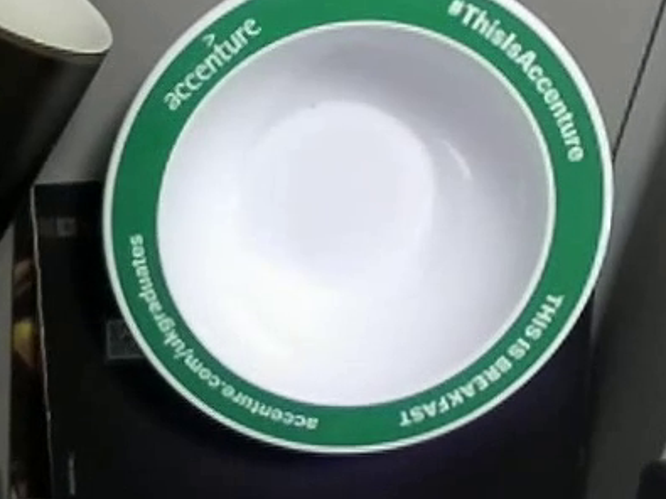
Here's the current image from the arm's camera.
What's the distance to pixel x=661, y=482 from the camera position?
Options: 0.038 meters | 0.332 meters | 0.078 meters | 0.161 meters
0.161 meters
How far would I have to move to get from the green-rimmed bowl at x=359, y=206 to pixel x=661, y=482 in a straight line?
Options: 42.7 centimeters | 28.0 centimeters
28.0 centimeters
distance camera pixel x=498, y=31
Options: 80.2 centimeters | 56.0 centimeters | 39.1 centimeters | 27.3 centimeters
39.1 centimeters
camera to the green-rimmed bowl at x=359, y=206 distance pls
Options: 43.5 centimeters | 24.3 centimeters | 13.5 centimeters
43.5 centimeters
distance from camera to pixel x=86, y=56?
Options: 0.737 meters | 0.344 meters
0.344 meters
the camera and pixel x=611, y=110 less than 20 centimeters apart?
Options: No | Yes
No
